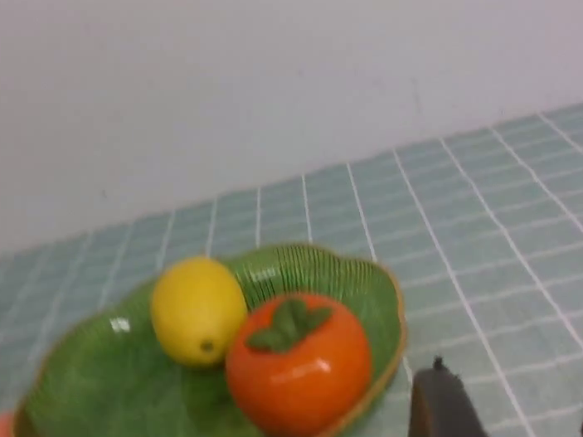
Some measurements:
Operator: closer to camera: the surface at (350, 112) or the surface at (370, 386)? Answer in JSON.
Robot: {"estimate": "surface at (370, 386)"}
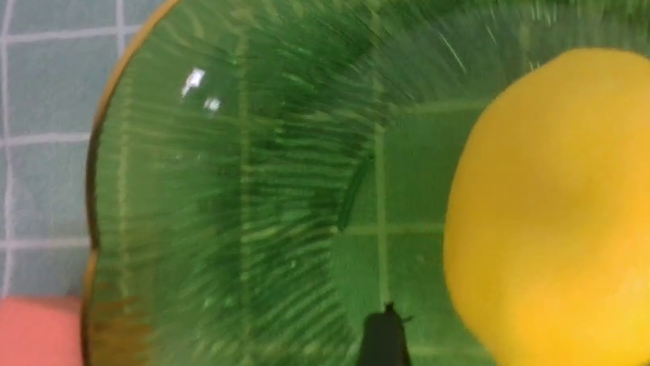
Operator: closer to camera: the surface at (31, 105) or the surface at (384, 59)? Answer in JSON.
Robot: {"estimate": "surface at (384, 59)"}
